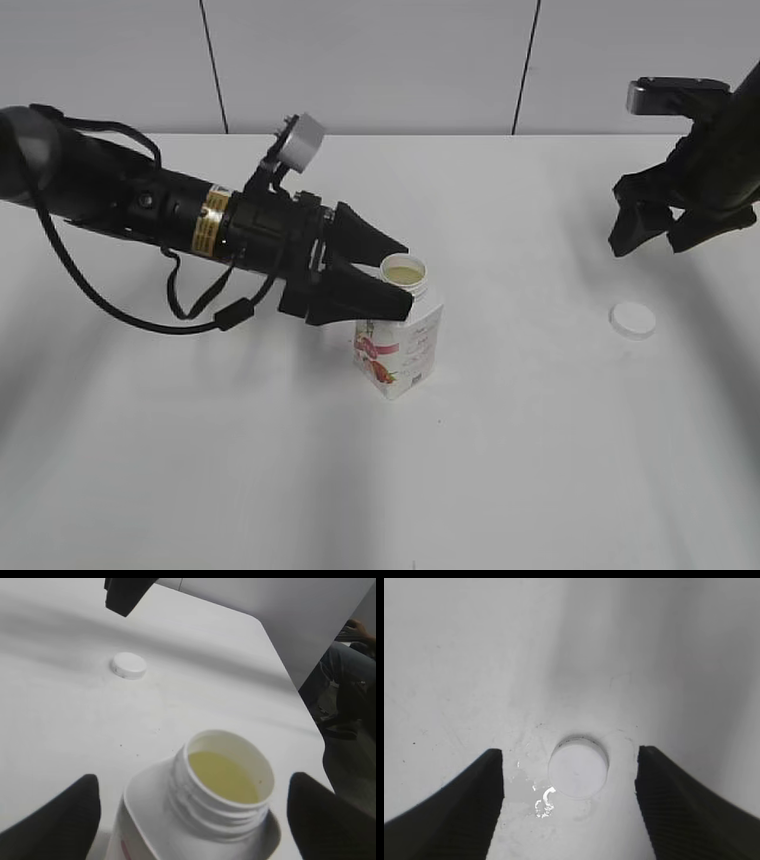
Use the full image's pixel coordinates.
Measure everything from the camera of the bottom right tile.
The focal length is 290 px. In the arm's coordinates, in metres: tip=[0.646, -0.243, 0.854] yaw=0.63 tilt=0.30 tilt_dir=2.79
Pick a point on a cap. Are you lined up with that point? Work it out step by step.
Cap: pixel (578, 769)
Going straight down, the gripper lands at: (586, 727)
Offset right in the picture ≈ -0.003 m
Offset up in the picture ≈ -0.023 m
Picture right, in the arm's axes = (cos(yaw), sin(yaw)) = (cos(0.63), sin(0.63)) = (0.808, 0.589)
Picture up, in the arm's axes = (-sin(yaw), cos(yaw)) = (-0.589, 0.808)
Move = offset right × picture right + offset up × picture up = -0.003 × (0.808, 0.589) + (-0.023) × (-0.589, 0.808) = (0.011, -0.020) m
New position = tip + move = (0.646, -0.243) + (0.011, -0.020) = (0.657, -0.263) m
Distance to move = √(0.011² + (-0.020)²) = 0.023 m
Lined up (within 0.02 m)? 0.023 ≥ 0.02, so no
